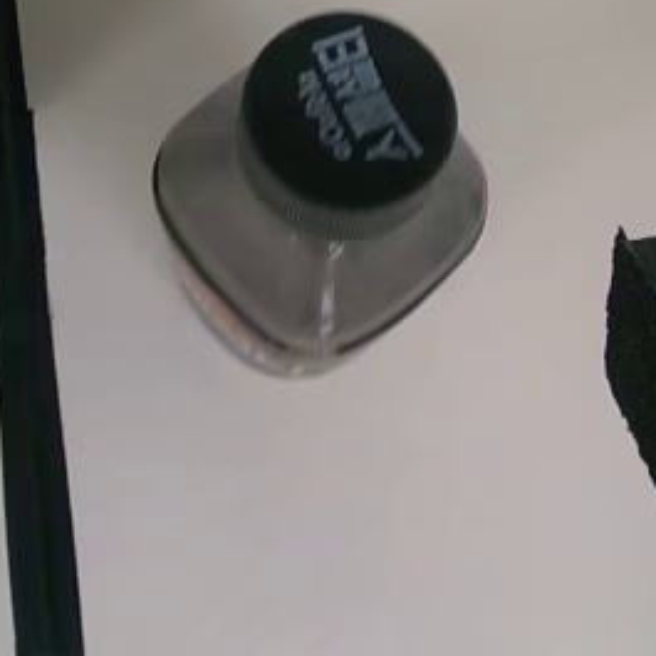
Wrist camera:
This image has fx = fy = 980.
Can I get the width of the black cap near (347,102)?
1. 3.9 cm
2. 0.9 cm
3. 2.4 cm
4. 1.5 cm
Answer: 1
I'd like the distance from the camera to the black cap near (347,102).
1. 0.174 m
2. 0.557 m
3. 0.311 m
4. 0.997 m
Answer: 1
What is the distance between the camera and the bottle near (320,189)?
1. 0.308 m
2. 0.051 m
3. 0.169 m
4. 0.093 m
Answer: 3
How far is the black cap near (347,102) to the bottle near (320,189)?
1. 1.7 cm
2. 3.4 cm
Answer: 1
